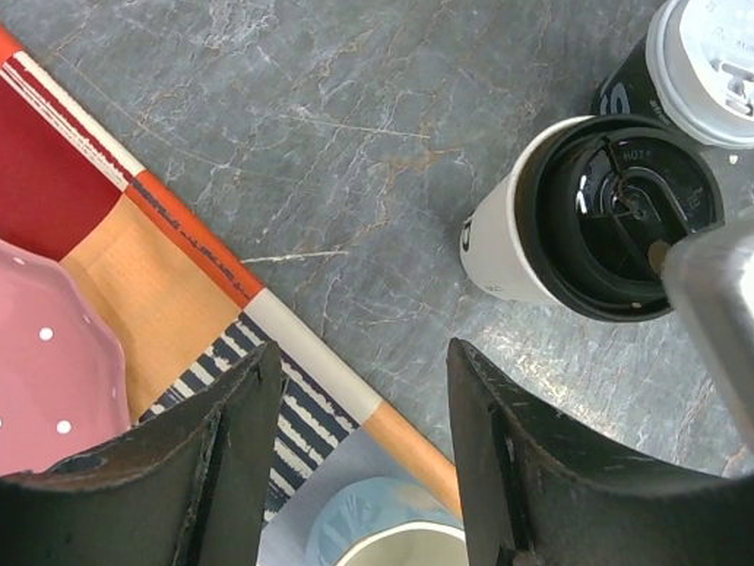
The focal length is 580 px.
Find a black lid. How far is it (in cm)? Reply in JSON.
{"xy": [621, 185], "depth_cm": 23.6}
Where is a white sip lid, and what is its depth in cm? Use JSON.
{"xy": [732, 48], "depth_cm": 28.0}
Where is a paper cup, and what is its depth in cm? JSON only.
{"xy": [358, 541], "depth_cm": 21.8}
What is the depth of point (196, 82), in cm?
33.8
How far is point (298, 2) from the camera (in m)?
0.352
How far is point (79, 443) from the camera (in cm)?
30.1
